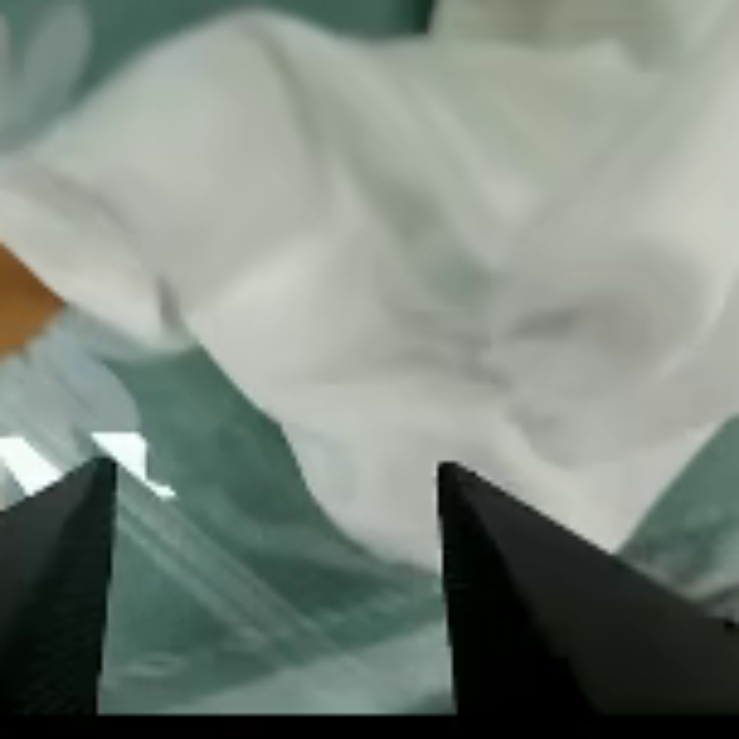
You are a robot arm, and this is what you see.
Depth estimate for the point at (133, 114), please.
22.9cm or so.
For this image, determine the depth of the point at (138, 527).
It's roughly 30.4cm from the lens.
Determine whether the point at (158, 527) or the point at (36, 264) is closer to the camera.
Pretty sure it's the point at (36, 264).
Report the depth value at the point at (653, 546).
Looks like 57.0cm.
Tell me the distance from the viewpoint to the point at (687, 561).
Somewhere near 61.6cm.
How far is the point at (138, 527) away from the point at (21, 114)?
roughly 12.8cm
